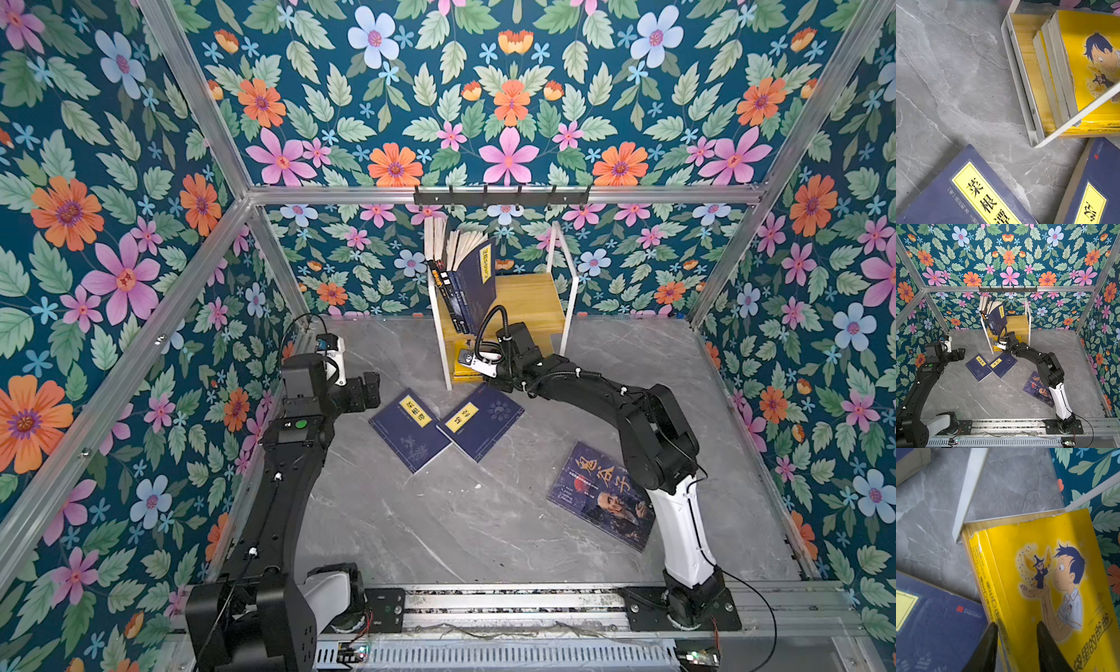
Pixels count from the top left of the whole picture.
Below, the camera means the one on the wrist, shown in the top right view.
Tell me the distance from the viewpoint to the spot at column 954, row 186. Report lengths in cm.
29.4 cm
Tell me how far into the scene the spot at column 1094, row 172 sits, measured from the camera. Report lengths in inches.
15.0 in
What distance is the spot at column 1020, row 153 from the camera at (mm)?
369 mm
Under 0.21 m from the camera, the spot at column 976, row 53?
no
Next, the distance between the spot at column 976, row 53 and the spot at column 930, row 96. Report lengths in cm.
11.1 cm
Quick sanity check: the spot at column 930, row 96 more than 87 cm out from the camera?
no
